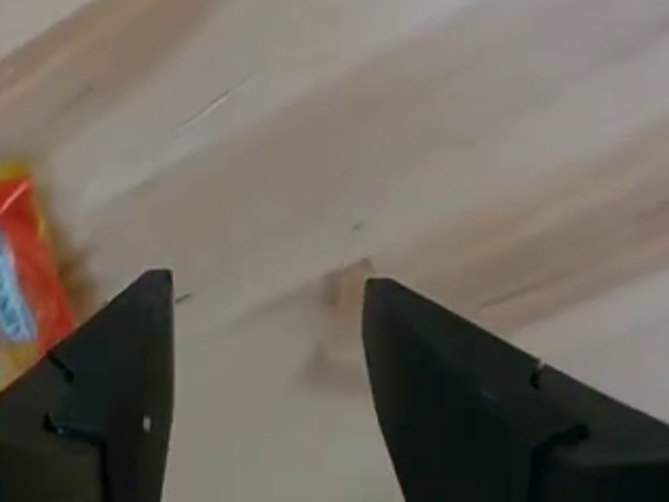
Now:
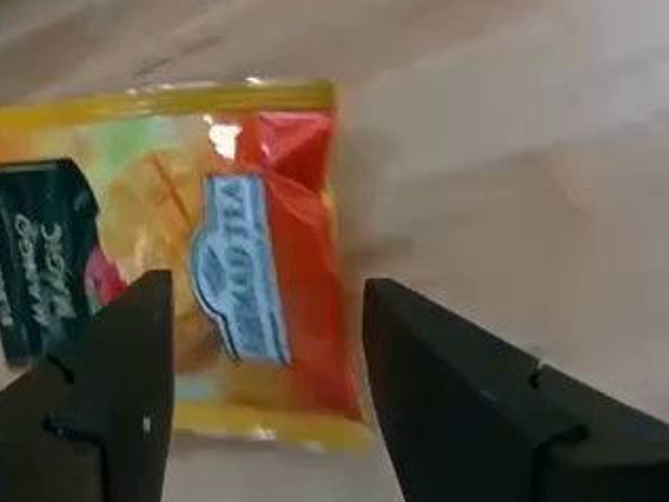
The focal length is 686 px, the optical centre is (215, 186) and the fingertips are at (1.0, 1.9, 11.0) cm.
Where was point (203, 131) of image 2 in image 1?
out of view
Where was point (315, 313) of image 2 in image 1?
[45, 300]
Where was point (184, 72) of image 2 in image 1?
out of view
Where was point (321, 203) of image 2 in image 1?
[37, 232]
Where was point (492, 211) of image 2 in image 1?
[137, 217]
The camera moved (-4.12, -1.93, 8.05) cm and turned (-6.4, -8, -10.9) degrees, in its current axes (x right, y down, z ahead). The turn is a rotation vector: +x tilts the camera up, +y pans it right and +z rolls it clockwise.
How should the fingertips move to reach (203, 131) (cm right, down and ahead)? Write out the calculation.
Same point in image 1: out of view, so can't triangulate
Depth ≈ 12.7 cm
Right of the camera = (x − centre x) × depth / focal length = (203 − 215) × 12.7 / 686 = -0.2 cm
Down from the camera = (y − centre y) × depth / focal length = (131 − 186) × 12.7 / 686 = -1.0 cm
Offset = (right, down, depth) − fingertips = (-0.2, -1.0, 12.7) − (1.0, 1.9, 11.0) = (-1.2, -2.9, 1.7) cm
Between the fingers? no
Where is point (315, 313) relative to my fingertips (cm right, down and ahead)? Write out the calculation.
Same point in image 1: (45, 300)
Lens distortion: small
With the camera's turn undone = (45, 300) rotated by (6.4, 8, 10.9) degrees = (134, 197)
Parallax in x = 134 − 315 = -181 px
Pixels from centre = 134 − 215 = -81 px
Depth = (focal length × move right − pixels from centre × move ahead) / parallax = (686 × (-4.12) − (-81) × 8.05) / (-181) = (-2826.32 − (-652.05)) / (-181) = -2174.27 / (-181) = 12.0 cm
Right of the camera = (x − centre x) × depth / focal length = (315 − 215) × 12.0 / 686 = 1.7 cm
Down from the camera = (y − centre y) × depth / focal length = (313 − 186) × 12.0 / 686 = 2.2 cm
Offset = (right, down, depth) − fingertips = (1.7, 2.2, 12.0) − (1.0, 1.9, 11.0) = (0.7, 0.3, 1.0) cm
Between the fingers? maybe
